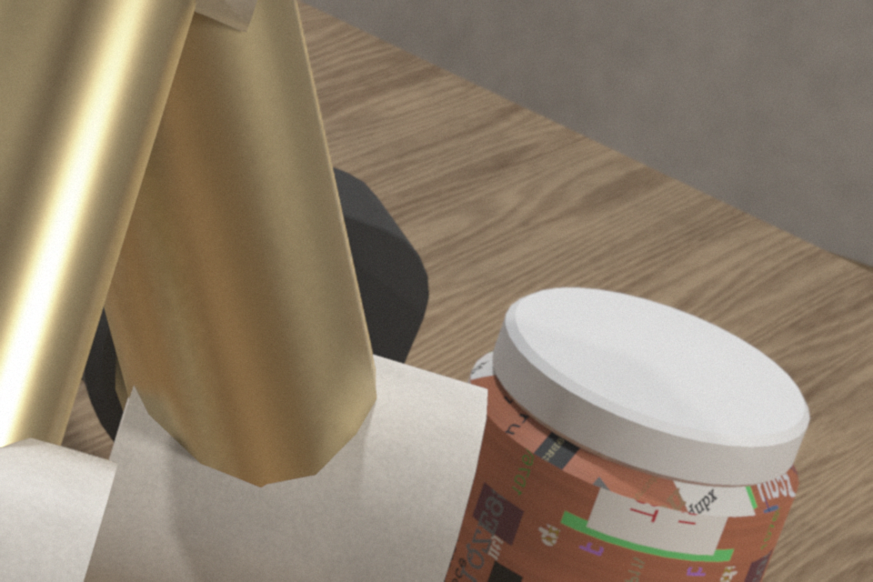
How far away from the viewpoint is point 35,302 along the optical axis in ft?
1.498

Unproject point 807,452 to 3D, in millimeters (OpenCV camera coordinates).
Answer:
(126, 55, 1144)

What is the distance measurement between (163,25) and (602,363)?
15.23 inches

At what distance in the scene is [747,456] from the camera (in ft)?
2.746

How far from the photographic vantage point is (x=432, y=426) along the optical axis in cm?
55.6

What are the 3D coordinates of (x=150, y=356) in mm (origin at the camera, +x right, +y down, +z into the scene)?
(-45, 10, 536)

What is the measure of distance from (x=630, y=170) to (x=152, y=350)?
2.730 feet

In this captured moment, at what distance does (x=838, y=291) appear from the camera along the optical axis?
4.270 ft

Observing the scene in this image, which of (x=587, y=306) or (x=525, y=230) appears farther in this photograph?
(x=525, y=230)

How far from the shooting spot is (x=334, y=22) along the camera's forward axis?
4.631 feet

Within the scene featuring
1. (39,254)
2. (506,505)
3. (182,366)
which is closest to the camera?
(39,254)

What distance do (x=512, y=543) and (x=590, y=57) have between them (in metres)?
3.203

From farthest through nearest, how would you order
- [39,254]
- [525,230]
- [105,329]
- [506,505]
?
[525,230], [506,505], [105,329], [39,254]

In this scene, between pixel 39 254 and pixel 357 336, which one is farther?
pixel 357 336

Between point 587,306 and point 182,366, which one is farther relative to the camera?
point 587,306

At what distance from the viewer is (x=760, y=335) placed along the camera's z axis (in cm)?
123.2

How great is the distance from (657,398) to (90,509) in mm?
407

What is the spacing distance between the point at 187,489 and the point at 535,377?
301 millimetres

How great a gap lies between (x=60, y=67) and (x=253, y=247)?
6.7cm

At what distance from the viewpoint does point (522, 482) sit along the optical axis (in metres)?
0.840

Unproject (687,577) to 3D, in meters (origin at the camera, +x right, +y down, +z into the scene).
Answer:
(0.062, 0.072, 0.842)

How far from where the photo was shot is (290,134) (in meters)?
0.516

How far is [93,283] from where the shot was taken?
466mm
